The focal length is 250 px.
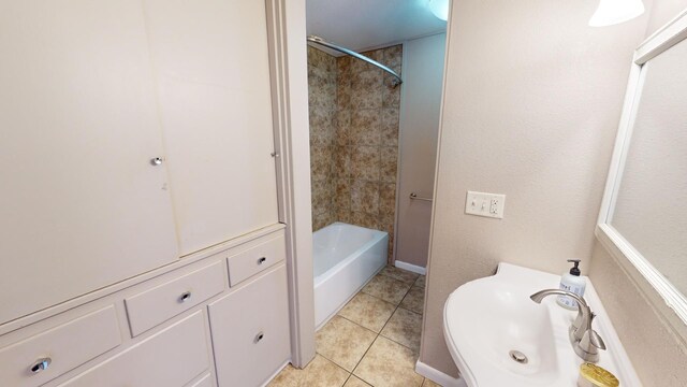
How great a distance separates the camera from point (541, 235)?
3.63 feet

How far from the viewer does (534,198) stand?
1099 mm

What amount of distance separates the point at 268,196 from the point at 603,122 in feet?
4.74

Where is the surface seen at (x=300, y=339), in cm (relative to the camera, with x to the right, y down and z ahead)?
(-27, 89, 153)

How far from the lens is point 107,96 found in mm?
735

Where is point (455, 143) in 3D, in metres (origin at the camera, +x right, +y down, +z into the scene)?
(0.54, -0.24, 1.21)

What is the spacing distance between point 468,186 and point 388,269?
185cm

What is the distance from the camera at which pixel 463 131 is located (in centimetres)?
119

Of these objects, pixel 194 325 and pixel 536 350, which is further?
pixel 194 325

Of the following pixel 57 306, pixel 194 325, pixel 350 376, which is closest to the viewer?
pixel 57 306

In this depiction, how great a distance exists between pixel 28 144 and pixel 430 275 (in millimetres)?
1606

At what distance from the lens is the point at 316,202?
2.84 metres

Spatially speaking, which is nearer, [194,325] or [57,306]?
[57,306]

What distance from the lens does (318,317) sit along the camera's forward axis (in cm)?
192

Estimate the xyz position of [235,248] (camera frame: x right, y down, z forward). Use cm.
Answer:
(-49, 25, 114)

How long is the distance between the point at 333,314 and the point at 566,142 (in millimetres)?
1906

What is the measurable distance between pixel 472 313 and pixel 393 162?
1.90 m

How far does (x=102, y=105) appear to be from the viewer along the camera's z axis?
73cm

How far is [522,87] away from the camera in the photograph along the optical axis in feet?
3.45

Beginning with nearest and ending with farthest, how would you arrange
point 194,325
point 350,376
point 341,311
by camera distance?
1. point 194,325
2. point 350,376
3. point 341,311

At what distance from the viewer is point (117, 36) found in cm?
73

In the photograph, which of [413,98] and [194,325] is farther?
[413,98]

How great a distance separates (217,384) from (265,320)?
0.32 metres
